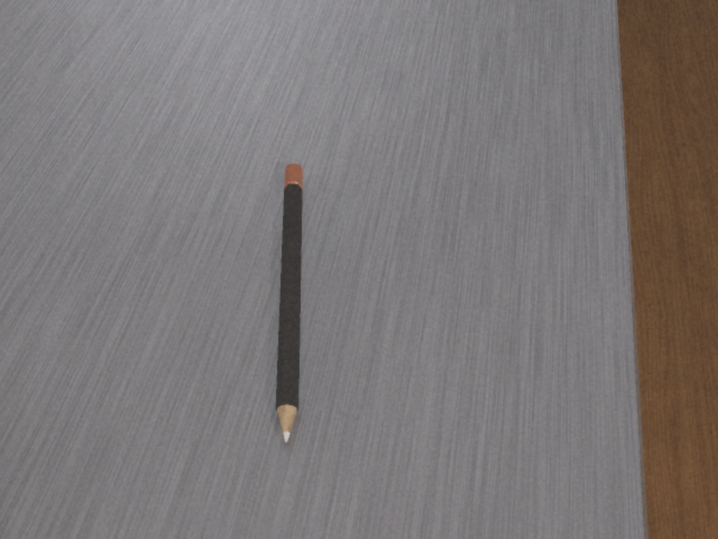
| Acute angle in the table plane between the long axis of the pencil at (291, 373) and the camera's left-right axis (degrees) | 88 |
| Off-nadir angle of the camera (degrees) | 40 |
